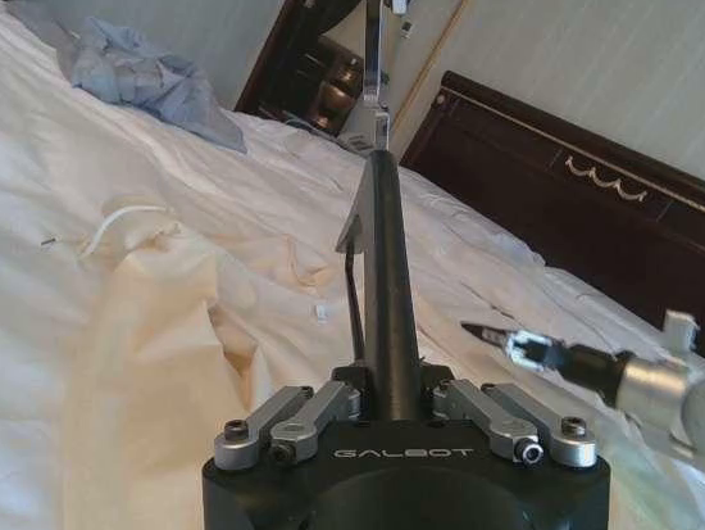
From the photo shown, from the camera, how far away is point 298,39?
11.993 ft

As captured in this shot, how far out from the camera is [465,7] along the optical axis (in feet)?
8.49

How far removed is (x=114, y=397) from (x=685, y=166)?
210.3 centimetres

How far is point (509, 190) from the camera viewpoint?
87.66 inches

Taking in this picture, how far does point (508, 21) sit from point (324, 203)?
1.85 metres

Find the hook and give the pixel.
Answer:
(373,42)

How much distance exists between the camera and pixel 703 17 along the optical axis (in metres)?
1.86

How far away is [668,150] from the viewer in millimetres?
1871

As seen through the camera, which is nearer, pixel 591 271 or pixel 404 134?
pixel 591 271

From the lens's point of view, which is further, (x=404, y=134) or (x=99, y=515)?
(x=404, y=134)

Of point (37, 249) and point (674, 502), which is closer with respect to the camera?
point (37, 249)

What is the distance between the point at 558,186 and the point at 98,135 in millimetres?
1851

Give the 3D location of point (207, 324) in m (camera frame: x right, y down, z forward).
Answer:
(-0.097, 0.040, 0.344)

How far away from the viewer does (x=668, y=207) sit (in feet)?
5.91

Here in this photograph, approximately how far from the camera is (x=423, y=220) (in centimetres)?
129.9

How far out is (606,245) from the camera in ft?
6.32

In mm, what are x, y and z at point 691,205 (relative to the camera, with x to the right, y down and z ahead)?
(1202, -209, 1755)

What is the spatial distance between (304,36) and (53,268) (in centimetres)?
365.4
